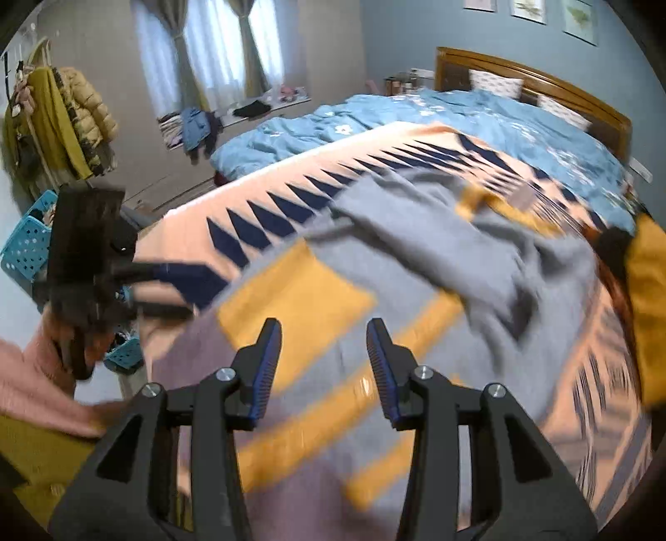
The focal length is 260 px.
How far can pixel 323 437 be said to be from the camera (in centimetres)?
15.1

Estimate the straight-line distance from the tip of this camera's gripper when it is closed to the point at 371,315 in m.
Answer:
0.099

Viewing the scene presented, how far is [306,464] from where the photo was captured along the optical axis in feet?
0.452

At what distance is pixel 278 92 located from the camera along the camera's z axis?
2.184 meters

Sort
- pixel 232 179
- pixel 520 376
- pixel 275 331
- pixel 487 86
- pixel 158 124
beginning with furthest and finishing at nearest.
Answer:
pixel 158 124
pixel 487 86
pixel 232 179
pixel 520 376
pixel 275 331

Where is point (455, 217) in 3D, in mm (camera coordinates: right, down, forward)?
(161, -53, 279)

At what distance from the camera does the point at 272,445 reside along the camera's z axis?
0.147m

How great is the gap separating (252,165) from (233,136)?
4.644ft

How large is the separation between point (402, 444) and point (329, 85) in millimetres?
2809

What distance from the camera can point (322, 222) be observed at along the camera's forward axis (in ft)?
0.987

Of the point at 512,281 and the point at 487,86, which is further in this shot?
the point at 487,86

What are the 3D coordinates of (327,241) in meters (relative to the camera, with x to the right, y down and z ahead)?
(0.005, -0.022, 0.290)

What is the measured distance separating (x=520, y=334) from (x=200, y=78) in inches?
104.40

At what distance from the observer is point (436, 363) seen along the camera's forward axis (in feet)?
0.602

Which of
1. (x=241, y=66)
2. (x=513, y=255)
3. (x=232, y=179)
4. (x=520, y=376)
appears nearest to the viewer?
(x=520, y=376)

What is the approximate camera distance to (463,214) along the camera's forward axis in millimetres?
293

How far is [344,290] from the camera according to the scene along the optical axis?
0.242 metres

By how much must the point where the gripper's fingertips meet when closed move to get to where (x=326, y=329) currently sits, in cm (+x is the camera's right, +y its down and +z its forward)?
(0.2, 2.3, 8.6)

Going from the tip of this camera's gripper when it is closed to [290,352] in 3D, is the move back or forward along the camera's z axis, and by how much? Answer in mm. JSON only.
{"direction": "forward", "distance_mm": 75}

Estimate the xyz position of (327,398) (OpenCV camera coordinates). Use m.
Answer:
(0.004, 0.102, 0.170)

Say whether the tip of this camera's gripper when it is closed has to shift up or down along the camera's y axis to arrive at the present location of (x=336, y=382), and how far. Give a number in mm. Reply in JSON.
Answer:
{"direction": "down", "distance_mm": 56}

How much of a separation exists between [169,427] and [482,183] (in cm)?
48.9

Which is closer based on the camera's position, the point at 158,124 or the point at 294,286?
the point at 294,286

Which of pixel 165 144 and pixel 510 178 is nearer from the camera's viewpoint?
pixel 510 178

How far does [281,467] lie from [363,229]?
0.251m

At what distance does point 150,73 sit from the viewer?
1.347 metres

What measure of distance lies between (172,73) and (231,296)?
7.927ft
